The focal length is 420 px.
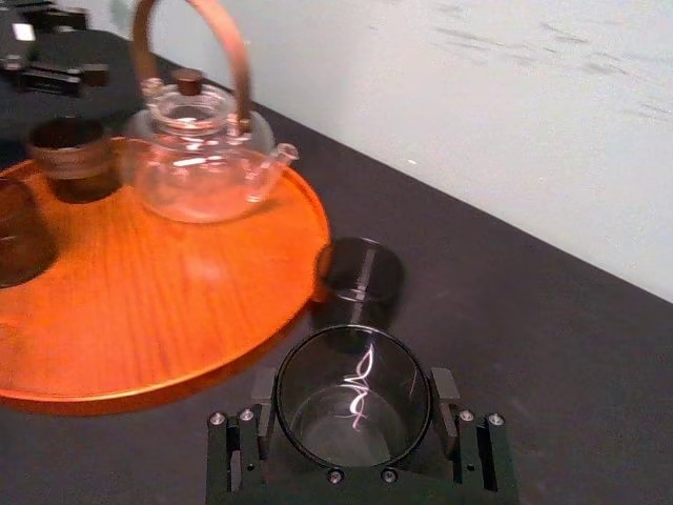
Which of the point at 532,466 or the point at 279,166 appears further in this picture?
the point at 279,166

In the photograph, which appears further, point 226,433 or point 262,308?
point 262,308

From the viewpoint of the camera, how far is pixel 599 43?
334 mm

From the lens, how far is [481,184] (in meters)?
0.460

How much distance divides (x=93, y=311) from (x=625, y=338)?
426 mm

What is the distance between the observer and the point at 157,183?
36.1 centimetres

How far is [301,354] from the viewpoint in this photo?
0.186 metres

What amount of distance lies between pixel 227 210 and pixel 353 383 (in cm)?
23.2

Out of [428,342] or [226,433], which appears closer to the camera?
[226,433]

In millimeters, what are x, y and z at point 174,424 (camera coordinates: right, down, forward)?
(-103, 103, 256)

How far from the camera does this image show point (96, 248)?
0.359 metres

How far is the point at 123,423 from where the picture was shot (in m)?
0.253

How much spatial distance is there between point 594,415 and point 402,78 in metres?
0.372

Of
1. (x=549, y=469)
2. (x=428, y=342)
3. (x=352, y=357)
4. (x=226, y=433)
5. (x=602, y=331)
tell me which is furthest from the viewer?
(x=602, y=331)

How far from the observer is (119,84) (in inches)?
24.47

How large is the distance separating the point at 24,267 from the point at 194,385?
173mm

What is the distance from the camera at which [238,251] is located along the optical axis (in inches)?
14.67

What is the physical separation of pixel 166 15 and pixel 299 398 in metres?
0.727

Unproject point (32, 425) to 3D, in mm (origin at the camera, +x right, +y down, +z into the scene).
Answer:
(-185, 100, 247)

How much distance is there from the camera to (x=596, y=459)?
0.868ft

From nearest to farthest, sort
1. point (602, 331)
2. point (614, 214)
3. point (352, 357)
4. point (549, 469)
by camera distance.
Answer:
1. point (352, 357)
2. point (549, 469)
3. point (602, 331)
4. point (614, 214)

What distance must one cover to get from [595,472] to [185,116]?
40.5 centimetres

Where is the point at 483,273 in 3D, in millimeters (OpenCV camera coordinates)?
(134, 13, 385)
